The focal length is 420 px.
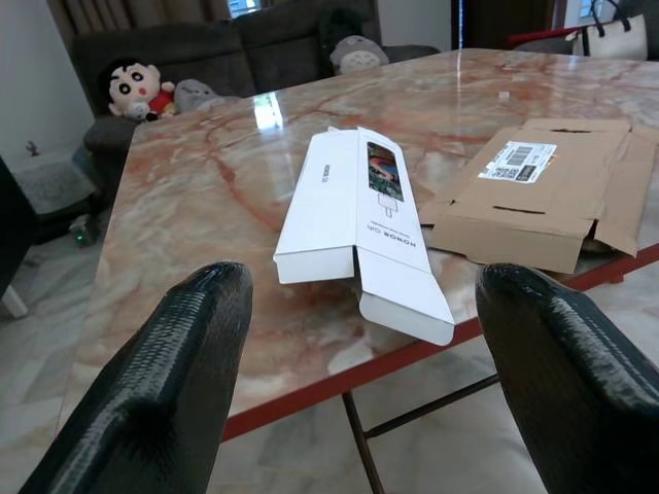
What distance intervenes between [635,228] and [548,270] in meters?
0.081

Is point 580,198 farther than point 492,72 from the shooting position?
No

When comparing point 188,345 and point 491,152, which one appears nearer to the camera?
point 188,345

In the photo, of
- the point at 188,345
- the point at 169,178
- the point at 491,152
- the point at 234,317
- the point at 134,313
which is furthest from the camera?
the point at 169,178

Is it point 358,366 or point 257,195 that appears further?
point 257,195

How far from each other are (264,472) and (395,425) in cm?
33.1

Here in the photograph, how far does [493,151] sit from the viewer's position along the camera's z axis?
0.453m

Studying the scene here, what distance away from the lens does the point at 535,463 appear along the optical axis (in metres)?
0.078

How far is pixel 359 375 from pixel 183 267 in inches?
7.82

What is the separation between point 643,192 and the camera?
33.6 centimetres

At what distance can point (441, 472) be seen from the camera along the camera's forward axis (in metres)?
0.854

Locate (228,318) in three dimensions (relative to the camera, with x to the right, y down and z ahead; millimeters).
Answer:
(-21, 14, 82)

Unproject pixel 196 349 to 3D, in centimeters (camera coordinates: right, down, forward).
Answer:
(-2.1, 1.6, 6.4)

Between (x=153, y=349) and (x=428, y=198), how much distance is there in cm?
36.4

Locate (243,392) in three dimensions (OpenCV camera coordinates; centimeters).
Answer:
(-5.2, 8.5, 24.0)

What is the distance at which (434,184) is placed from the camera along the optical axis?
42.3 centimetres

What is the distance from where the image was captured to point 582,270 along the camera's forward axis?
277 mm

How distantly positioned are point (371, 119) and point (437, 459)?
2.325 ft

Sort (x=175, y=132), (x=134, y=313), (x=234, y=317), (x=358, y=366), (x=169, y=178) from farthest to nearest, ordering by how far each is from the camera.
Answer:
(x=175, y=132), (x=169, y=178), (x=134, y=313), (x=358, y=366), (x=234, y=317)

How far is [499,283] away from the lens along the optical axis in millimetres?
90

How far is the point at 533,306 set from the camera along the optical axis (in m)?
0.076

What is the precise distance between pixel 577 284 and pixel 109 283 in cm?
37.2

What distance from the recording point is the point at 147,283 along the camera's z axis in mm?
354
